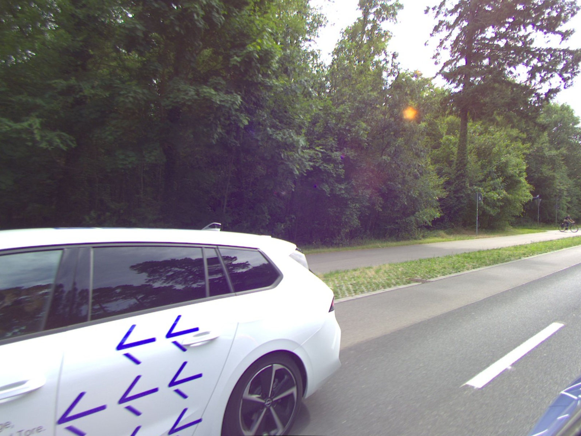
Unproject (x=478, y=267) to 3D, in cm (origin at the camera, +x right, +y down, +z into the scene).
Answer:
(567, 145, 1100)

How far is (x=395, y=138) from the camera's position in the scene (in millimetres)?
16844

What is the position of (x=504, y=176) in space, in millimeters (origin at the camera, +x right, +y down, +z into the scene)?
(17950, -3335, 30614)

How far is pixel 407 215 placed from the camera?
2129 centimetres

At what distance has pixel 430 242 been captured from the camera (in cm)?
1906

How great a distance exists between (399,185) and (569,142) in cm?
5611

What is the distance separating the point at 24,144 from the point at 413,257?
40.5 ft

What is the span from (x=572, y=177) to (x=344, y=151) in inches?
2096

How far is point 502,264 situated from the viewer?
11.8 m

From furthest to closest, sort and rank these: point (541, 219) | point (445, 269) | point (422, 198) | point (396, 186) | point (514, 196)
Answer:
point (541, 219)
point (514, 196)
point (422, 198)
point (396, 186)
point (445, 269)

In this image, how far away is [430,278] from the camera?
9.15 metres

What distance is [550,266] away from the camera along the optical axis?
11272mm

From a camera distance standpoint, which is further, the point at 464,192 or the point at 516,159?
the point at 516,159

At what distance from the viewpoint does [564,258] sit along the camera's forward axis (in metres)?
13.6

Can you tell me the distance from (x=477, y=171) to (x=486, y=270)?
21516 mm

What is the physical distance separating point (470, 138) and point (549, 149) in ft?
73.0

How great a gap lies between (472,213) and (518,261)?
21.1 m

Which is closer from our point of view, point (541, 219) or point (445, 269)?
point (445, 269)

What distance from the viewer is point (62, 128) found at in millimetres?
9623

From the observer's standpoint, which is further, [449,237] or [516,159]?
[516,159]

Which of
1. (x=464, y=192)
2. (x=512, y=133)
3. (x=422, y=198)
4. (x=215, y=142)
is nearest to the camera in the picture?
(x=215, y=142)

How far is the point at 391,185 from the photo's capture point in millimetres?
18839

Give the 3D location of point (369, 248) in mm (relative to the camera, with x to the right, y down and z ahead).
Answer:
(3352, 1249, 15373)
